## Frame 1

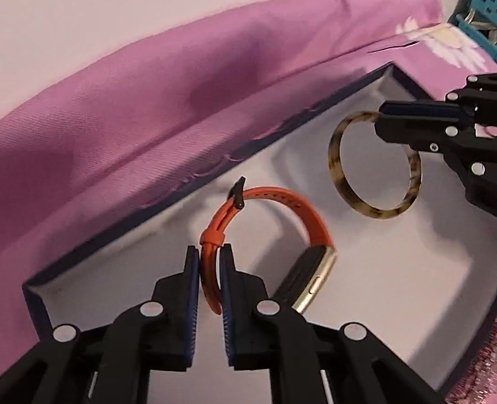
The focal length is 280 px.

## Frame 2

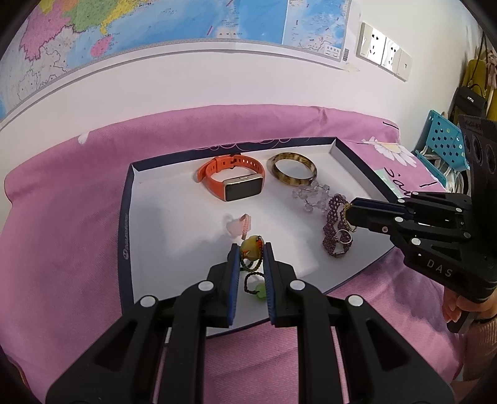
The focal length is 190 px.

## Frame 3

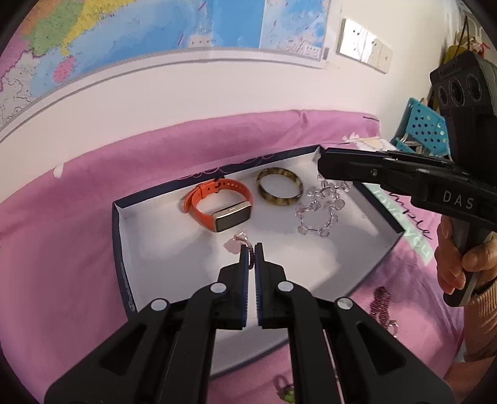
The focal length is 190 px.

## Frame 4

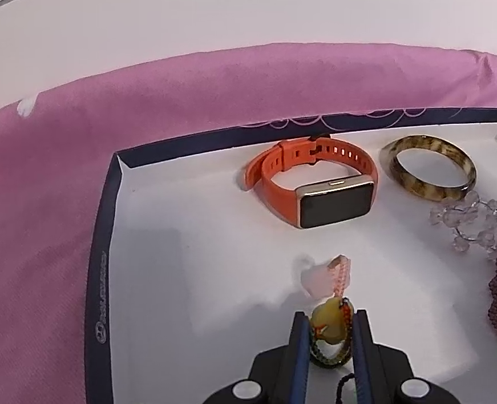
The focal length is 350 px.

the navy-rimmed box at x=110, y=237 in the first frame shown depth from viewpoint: 0.127 meters
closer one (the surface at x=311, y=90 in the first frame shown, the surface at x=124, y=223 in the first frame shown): the surface at x=124, y=223 in the first frame shown
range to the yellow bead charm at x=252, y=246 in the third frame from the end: 0.123 meters
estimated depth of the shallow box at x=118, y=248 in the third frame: 0.145 meters
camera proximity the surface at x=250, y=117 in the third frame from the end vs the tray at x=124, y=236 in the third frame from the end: the tray at x=124, y=236 in the third frame from the end
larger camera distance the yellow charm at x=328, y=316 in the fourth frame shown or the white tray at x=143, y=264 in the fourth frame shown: the white tray
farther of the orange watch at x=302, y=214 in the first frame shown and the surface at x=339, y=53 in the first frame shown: the surface at x=339, y=53 in the first frame shown
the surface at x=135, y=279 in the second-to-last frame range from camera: 0.148 meters
